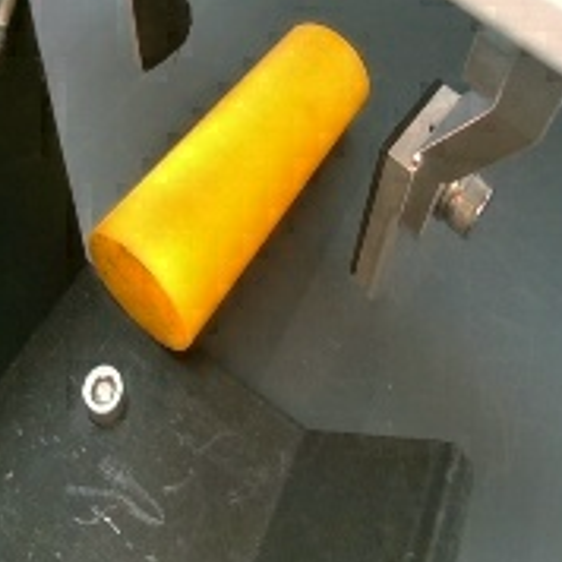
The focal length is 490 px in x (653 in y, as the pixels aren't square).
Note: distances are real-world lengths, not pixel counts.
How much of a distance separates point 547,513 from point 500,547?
0.62 inches

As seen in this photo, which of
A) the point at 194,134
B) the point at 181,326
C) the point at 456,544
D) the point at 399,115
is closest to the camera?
the point at 456,544

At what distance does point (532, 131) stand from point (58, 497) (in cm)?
11.4

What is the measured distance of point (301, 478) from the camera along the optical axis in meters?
0.12

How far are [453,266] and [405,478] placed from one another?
78 millimetres

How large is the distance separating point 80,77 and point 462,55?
0.16 metres

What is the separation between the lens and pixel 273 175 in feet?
0.45

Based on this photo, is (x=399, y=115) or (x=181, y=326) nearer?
(x=181, y=326)

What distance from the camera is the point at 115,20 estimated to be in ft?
0.64

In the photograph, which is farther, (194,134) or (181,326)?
(194,134)

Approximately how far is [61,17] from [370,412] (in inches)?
6.55

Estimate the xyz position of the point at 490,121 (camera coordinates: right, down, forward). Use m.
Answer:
(0.040, -0.023, 0.096)

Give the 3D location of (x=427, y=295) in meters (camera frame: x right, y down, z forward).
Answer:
(0.045, 0.003, 0.158)

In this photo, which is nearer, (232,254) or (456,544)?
(456,544)

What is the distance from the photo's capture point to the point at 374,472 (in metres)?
0.10

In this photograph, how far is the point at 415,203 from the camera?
116 millimetres

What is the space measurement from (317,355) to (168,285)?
0.163ft

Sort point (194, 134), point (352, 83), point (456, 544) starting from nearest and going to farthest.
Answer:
1. point (456, 544)
2. point (194, 134)
3. point (352, 83)

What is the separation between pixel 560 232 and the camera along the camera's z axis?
0.578 feet

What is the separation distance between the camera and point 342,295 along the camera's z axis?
15.3 cm

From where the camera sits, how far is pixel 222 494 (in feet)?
0.38

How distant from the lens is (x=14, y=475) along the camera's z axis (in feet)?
0.36

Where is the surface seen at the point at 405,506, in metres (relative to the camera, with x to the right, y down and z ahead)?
(0.023, 0.031, 0.096)
